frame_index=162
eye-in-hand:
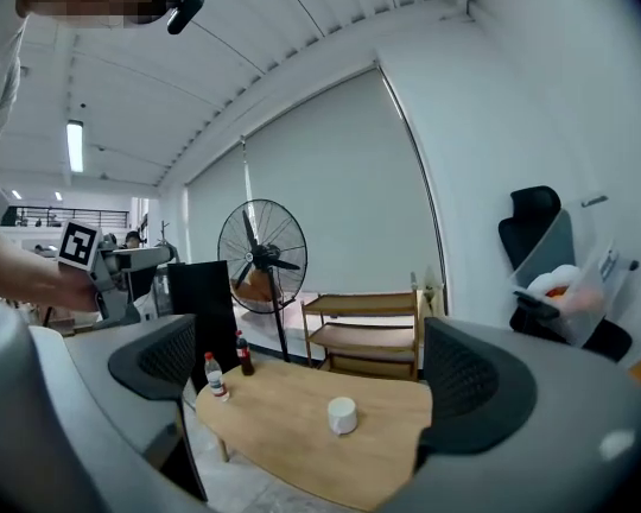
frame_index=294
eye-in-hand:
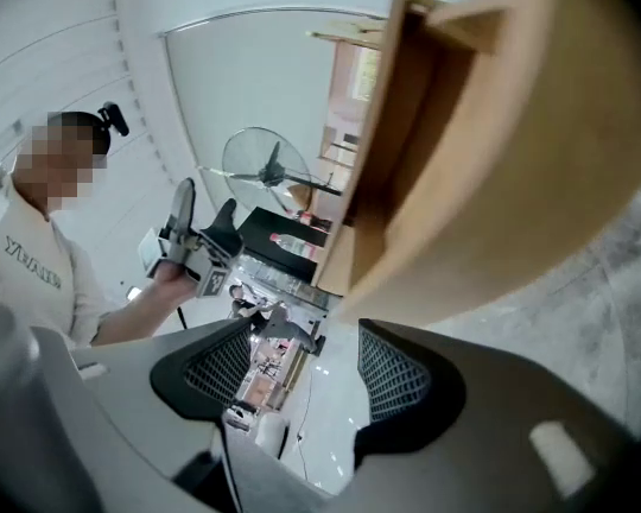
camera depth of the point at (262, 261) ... 1.05m
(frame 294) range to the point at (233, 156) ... 1.10m
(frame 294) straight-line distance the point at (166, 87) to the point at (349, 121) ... 1.99m
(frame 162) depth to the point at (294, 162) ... 1.57m
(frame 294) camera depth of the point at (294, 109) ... 1.15m
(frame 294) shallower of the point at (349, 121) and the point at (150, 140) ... The point at (349, 121)
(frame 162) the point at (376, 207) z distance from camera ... 1.30m
